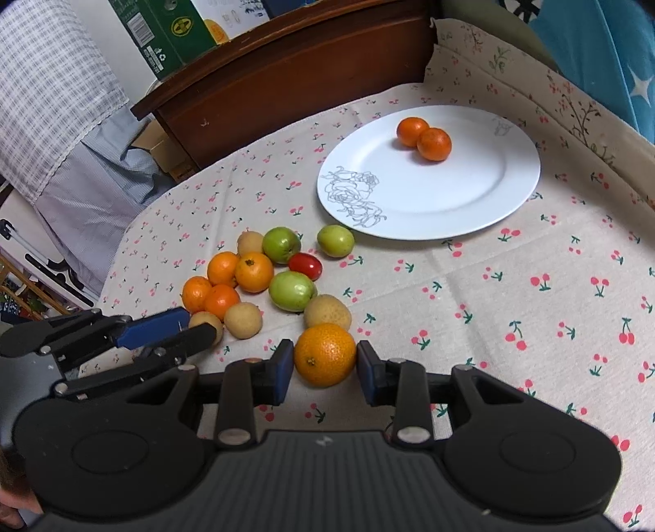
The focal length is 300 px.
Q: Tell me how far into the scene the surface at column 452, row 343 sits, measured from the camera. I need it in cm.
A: The distance from the camera to the surface at column 452, row 343 is 15.8 centimetres.
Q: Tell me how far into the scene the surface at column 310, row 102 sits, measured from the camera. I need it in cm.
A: The distance from the camera to the surface at column 310, row 102 is 40.1 centimetres.
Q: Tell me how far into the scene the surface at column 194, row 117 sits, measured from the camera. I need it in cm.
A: The distance from the camera to the surface at column 194, row 117 is 40.4 centimetres.
